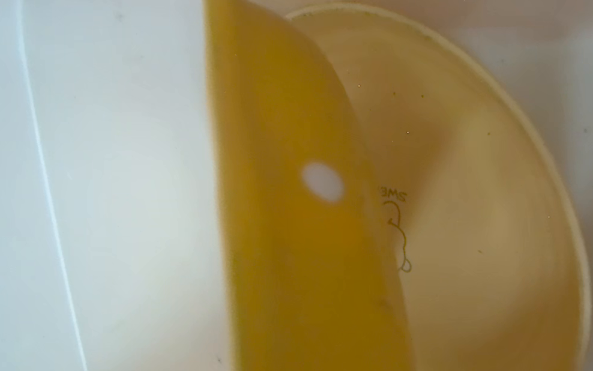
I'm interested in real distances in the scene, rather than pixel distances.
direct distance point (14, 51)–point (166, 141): 67 mm.
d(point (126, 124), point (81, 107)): 19 mm.
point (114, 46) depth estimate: 202 mm.
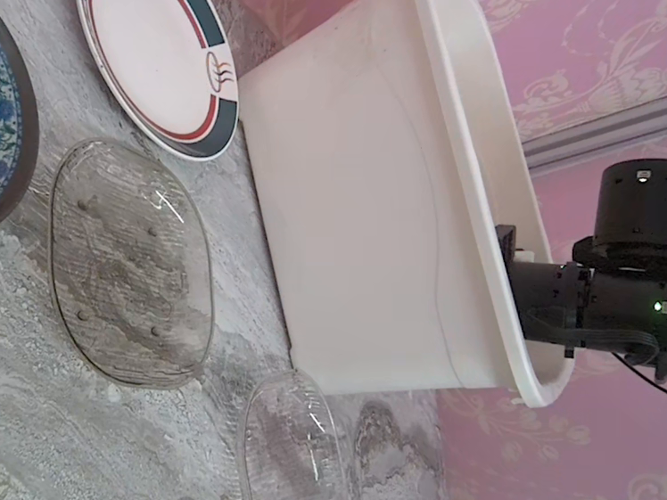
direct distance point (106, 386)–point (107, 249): 81 mm.
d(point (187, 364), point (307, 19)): 432 mm.
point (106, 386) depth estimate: 330 mm.
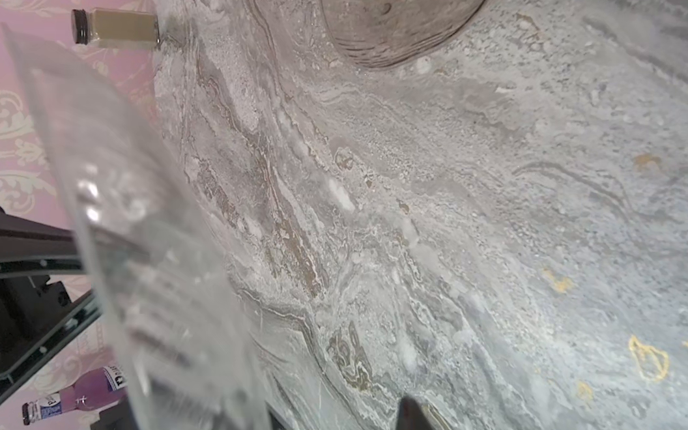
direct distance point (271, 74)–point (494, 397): 284 mm.
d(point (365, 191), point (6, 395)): 217 mm.
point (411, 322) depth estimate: 292 mm.
